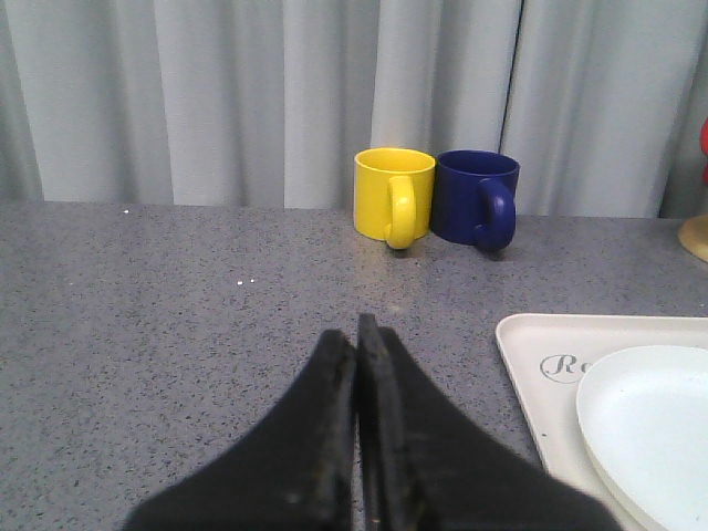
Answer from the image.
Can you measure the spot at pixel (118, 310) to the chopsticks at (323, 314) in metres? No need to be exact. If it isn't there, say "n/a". n/a
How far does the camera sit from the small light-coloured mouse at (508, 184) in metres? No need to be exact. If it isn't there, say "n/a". n/a
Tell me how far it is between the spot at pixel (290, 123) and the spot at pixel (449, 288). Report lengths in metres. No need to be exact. Around 0.27m, point to point.
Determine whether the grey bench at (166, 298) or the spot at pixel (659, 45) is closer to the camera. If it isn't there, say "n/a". The grey bench at (166, 298) sits closer.
